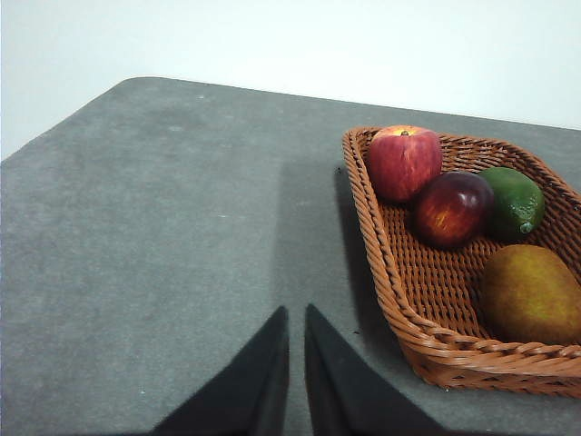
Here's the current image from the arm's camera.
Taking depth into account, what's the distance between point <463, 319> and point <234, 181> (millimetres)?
254

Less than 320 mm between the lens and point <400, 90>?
No.

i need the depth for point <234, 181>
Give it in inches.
16.8

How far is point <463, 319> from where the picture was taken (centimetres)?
28.3

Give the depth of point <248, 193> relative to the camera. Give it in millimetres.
409

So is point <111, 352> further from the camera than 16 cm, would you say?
Yes.

